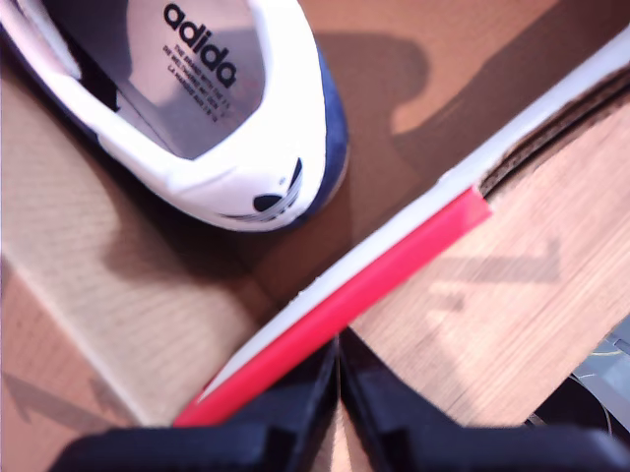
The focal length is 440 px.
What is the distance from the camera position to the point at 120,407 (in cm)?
9.2

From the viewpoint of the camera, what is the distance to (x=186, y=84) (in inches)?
7.21

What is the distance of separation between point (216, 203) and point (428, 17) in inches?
5.04

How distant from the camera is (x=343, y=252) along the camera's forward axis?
0.204 metres

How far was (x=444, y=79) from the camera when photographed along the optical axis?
0.624 ft

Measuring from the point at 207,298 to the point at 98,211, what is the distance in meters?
0.043

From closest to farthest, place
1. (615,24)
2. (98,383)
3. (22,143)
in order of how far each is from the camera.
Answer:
(98,383) → (22,143) → (615,24)

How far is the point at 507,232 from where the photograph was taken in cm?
19.8

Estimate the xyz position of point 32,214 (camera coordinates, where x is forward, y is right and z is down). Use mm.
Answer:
(105, -69, -7)

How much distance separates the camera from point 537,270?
0.198 metres

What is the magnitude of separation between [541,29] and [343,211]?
0.111 meters

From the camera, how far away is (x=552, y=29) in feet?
0.601

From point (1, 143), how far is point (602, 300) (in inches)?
8.89

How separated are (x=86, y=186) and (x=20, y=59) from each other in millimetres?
46

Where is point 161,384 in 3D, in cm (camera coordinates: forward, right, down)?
(10.2, -3.7, 3.2)

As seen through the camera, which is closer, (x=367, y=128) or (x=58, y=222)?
(x=58, y=222)

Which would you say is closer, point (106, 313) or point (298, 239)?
point (106, 313)

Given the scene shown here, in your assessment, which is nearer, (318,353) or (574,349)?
(318,353)

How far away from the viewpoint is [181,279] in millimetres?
145

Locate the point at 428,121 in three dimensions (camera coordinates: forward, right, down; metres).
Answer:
(0.193, 0.044, -0.054)

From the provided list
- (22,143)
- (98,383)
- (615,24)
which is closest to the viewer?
(98,383)

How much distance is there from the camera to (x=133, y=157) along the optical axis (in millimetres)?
136

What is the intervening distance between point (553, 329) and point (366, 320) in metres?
0.083
